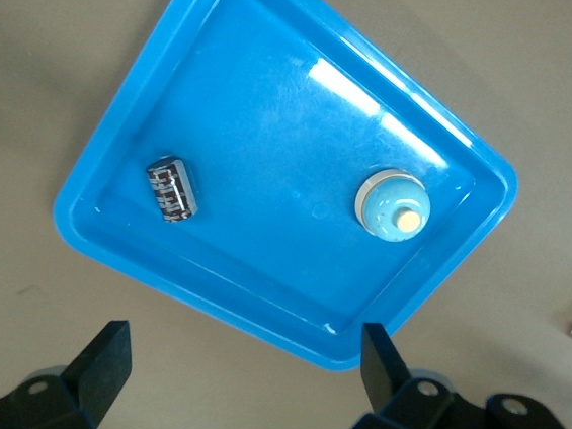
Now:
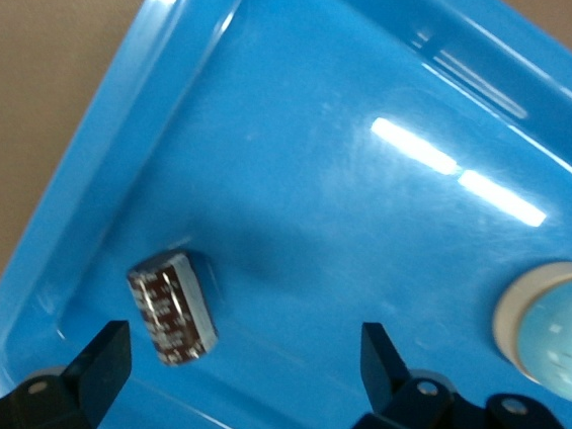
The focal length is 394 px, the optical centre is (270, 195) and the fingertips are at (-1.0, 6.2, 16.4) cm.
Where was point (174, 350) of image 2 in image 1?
[174, 213]
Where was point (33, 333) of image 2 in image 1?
[85, 207]
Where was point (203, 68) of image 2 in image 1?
[192, 46]
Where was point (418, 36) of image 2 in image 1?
[313, 37]
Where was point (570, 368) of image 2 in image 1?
[384, 221]
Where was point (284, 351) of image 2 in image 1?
[236, 219]
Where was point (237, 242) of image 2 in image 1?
[210, 153]
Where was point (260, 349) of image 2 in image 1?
[222, 218]
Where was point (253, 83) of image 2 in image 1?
[221, 57]
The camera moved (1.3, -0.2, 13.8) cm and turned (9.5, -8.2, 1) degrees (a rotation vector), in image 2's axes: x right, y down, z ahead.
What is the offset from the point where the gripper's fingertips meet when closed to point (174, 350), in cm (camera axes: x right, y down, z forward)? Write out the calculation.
Match in image 1: (174, 213)
Lens distortion: small
Corrected for the turn = (174, 213) rotated by (-9.5, 8.2, -1) degrees = (232, 280)
Shift in y = 280 - 350 = -70 px
Pixels from centre = 280 - 195 = 85 px
Depth = (focal length · move down - pixels from centre · move ahead) / shift = (394 · (-0.2) - 85 · 13.8) / (-70) = (-78.8 - 1173) / (-70) = -1251.8 / (-70) = 17.9 cm
Right of the camera = (x - centre x) · depth / focal length = (174 - 270) · 17.9 / 394 = -4.4 cm
Down from the camera = (y - centre y) · depth / focal length = (350 - 195) · 17.9 / 394 = 7.0 cm
From the fingertips = (right, down, depth) - fingertips = (-4.4, 7.0, 17.9) - (-1.0, 6.2, 16.4) = (-3.4, 0.8, 1.5) cm
Would the fingertips close on that exact spot? maybe
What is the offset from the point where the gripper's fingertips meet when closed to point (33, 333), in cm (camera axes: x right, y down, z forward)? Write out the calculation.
Match in image 1: (85, 207)
Lens distortion: small
Corrected for the turn = (85, 207) rotated by (-9.5, 8.2, -1) degrees = (148, 274)
Shift in x = 148 - 33 = 115 px
Pixels from centre = 148 - 270 = -122 px
Depth = (focal length · move right - pixels from centre · move ahead) / shift = (394 · 1.3 - (-122) · 13.8) / 115 = (512.2 - (-1683.6)) / 115 = 2195.8 / 115 = 19.1 cm
Right of the camera ≈ -11.7 cm
Down from the camera ≈ 6.7 cm
From the fingertips = (right, down, depth) - fingertips = (-11.7, 6.7, 19.1) - (-1.0, 6.2, 16.4) = (-10.7, 0.5, 2.7) cm
Would the fingertips close on that exact spot? no
